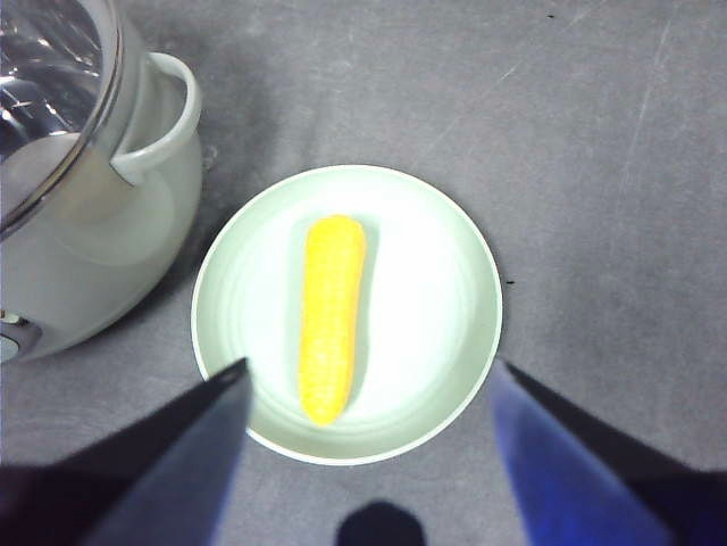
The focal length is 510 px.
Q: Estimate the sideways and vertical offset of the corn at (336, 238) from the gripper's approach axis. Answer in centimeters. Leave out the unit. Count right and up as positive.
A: (-2.3, -2.7)
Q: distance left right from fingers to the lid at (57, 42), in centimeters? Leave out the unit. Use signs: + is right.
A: -21.5
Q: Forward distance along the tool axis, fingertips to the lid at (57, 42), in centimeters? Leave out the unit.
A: 26.8
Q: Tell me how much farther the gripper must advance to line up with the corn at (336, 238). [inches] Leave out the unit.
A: 7.9
